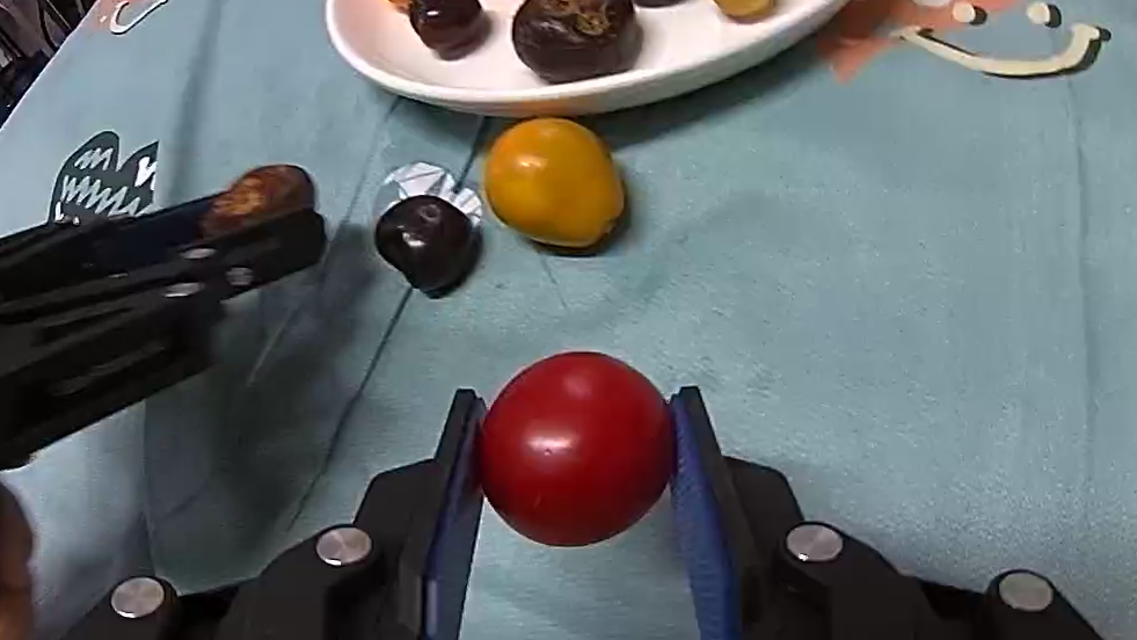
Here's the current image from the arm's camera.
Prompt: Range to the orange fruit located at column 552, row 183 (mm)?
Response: Approximately 198 mm.

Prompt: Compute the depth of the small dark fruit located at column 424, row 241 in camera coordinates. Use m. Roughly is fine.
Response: The small dark fruit located at column 424, row 241 sits about 0.21 m away.

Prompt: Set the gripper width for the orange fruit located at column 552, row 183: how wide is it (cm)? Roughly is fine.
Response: My estimate is 4 cm.

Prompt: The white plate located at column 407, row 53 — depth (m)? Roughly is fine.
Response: About 0.28 m.

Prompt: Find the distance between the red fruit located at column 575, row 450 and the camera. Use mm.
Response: 102 mm.

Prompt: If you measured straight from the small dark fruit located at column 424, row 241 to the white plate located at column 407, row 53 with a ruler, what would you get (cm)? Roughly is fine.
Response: Just about 10 cm.

